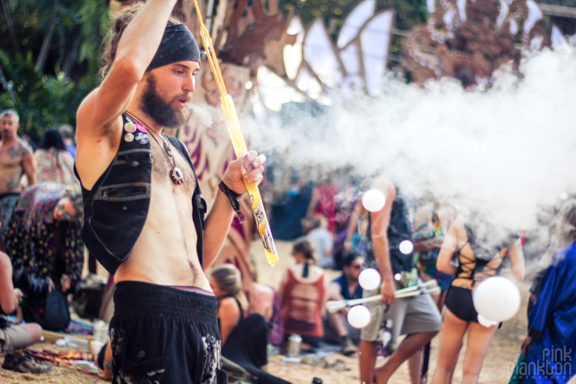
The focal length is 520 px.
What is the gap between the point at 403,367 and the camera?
18.3 ft

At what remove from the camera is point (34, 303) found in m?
4.81

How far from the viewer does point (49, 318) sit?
15.8 feet

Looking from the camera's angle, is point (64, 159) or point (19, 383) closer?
point (19, 383)

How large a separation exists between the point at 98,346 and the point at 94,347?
36 mm

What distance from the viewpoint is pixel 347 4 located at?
20.7m

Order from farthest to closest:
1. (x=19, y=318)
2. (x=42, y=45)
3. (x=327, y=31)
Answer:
(x=42, y=45), (x=327, y=31), (x=19, y=318)

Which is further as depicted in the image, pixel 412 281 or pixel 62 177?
pixel 62 177

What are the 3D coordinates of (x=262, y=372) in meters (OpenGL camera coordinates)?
(-0.19, -1.36, -3.90)

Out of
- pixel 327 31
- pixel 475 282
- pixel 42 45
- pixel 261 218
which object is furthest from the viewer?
pixel 42 45

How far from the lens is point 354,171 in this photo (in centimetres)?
590

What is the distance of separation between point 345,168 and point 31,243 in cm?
660

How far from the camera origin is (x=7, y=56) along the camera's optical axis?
12.8 meters

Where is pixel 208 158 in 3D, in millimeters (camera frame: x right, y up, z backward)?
(-765, 328, -5020)

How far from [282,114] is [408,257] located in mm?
5321

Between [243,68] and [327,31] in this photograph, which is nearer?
[243,68]

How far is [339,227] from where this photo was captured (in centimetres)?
1125

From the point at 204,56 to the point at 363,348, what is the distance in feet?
9.64

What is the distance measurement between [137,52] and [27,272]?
13.4ft

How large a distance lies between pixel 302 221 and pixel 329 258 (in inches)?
129

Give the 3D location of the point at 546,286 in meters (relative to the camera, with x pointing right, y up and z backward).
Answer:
(1.55, -0.57, -3.12)

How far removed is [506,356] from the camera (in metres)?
6.15

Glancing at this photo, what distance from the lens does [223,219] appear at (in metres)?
1.95
